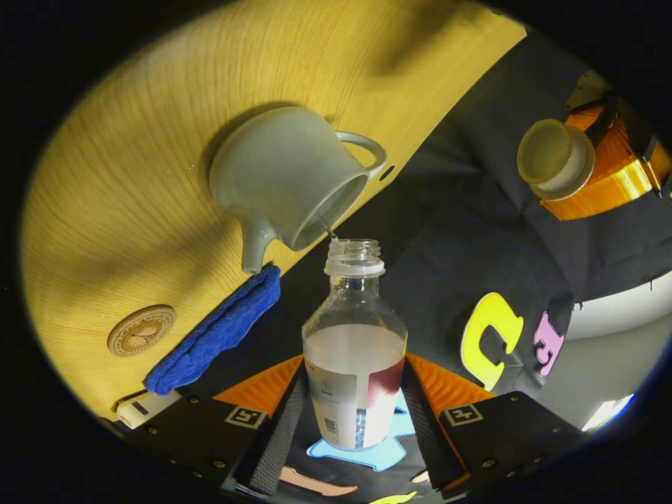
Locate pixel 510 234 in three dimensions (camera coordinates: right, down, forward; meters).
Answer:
(0.636, -0.080, 0.639)

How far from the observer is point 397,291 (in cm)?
49.0

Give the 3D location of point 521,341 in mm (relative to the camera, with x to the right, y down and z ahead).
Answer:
(626, 346, 511)

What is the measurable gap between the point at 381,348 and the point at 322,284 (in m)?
0.385

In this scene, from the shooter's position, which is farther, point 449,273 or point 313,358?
point 449,273

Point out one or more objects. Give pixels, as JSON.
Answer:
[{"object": "teapot lid", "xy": [553, 159]}, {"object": "grey teapot", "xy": [285, 179]}, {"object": "wooden table", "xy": [134, 126]}, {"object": "round wooden coaster", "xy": [141, 330]}, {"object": "folded blue cloth", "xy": [215, 332]}, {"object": "clear water bottle", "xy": [355, 308]}]

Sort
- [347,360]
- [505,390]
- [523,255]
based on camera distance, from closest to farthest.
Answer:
1. [347,360]
2. [505,390]
3. [523,255]

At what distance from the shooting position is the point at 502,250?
0.606 metres

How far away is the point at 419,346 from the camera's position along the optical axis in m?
0.448

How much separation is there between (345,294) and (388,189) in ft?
1.943

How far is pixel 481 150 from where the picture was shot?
50.2 cm

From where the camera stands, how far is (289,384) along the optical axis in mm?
96

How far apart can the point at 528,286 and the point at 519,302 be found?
0.355 feet

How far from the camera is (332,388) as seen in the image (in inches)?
3.82

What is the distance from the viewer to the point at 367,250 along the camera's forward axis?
11.2cm

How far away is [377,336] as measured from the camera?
0.101 metres

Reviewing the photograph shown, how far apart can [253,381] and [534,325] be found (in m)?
0.933

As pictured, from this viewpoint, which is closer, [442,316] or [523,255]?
[442,316]
